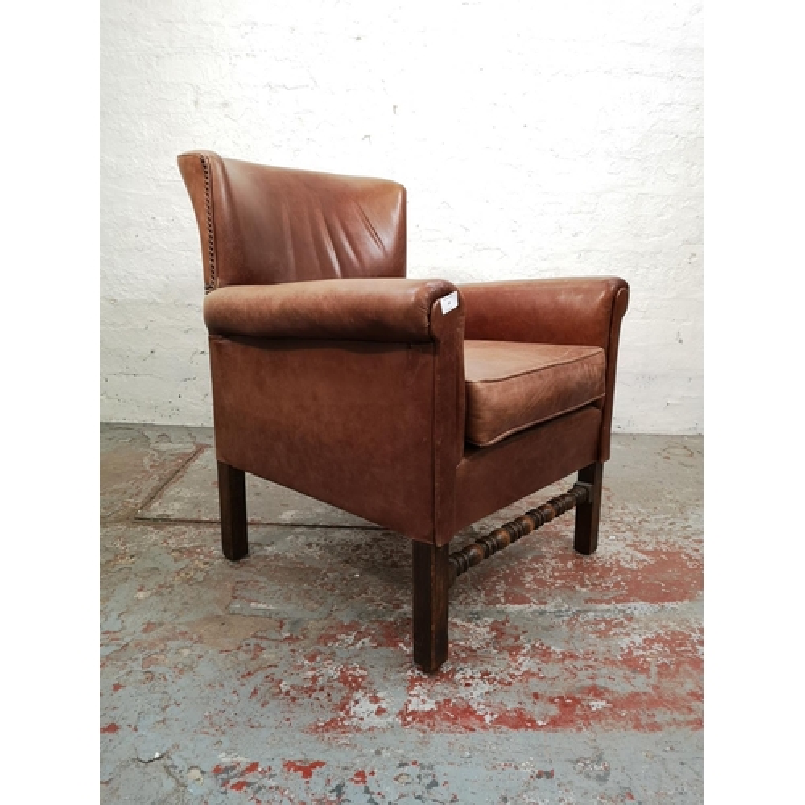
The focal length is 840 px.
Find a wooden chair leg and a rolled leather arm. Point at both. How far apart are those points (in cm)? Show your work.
Wooden chair leg: at (430, 606), depth: about 151.1 cm
Rolled leather arm: at (327, 309), depth: about 147.7 cm
Offset across the image: about 56.2 cm
Depth offset = 151.1 - 147.7 = 3.4 cm
Total distance = sqrt(offset across the image^2 + depth offset^2) = sqrt(56.2^2 + 3.4^2) = 56.3 cm
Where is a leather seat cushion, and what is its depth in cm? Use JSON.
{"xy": [527, 385], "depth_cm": 157.3}
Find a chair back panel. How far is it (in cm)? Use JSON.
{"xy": [292, 222], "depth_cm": 193.0}
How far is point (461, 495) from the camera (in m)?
1.50
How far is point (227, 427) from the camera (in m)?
1.86
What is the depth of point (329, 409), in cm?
158.2
